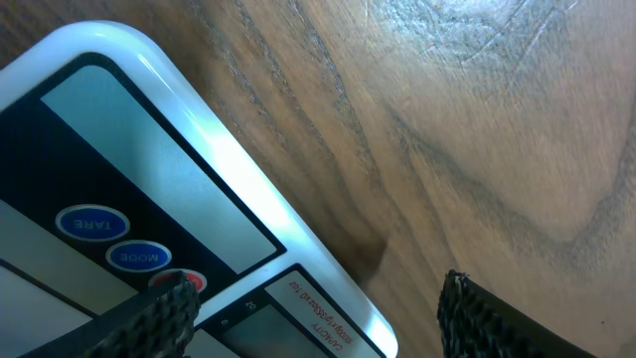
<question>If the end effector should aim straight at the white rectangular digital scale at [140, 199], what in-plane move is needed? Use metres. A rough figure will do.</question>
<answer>left: 0.04 metres / up: 0.03 metres</answer>
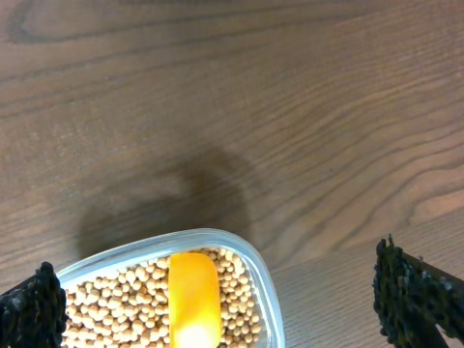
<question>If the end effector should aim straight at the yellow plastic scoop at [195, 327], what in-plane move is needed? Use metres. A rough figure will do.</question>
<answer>left: 0.01 metres / down: 0.09 metres</answer>
